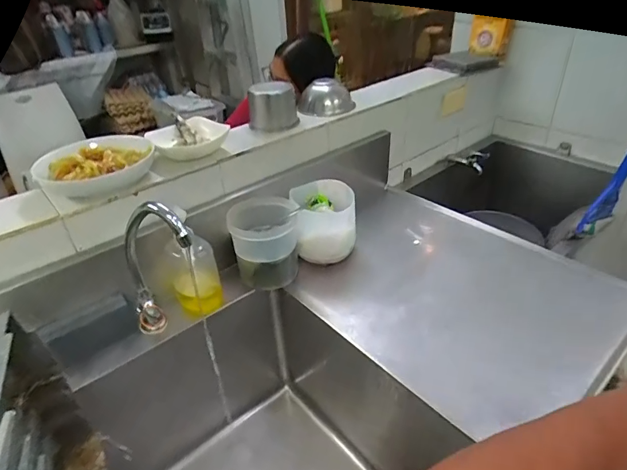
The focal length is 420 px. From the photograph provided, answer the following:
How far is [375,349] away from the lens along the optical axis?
728 mm

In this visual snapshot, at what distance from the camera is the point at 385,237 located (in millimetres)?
996

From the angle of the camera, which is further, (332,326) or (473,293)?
(473,293)

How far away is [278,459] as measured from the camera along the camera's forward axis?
1.00 meters

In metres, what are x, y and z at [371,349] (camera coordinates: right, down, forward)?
(0.100, 0.200, 0.729)

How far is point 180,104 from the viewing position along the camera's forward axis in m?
2.33

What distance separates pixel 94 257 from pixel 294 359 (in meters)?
0.52

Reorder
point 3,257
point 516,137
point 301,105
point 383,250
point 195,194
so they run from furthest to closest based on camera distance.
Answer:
point 516,137 > point 301,105 > point 383,250 > point 195,194 > point 3,257

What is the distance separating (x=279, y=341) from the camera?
1.03m

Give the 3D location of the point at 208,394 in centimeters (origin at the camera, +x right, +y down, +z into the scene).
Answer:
(-24.4, 37.1, 97.2)

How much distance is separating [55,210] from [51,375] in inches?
11.60

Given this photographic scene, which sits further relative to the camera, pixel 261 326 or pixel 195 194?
pixel 261 326

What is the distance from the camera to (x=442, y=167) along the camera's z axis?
1278 millimetres

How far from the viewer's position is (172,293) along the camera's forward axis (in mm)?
847

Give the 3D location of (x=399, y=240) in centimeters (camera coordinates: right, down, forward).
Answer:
(20.6, 1.3, 100.1)

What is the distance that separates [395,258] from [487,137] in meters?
0.72

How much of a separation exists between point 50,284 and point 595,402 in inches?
29.13

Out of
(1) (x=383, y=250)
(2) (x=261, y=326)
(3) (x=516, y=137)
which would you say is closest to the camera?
(1) (x=383, y=250)

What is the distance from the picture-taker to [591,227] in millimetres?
1221

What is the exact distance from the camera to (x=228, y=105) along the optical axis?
9.027ft

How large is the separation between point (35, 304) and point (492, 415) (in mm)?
740

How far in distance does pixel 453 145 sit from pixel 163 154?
0.90 metres

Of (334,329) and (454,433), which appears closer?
(454,433)
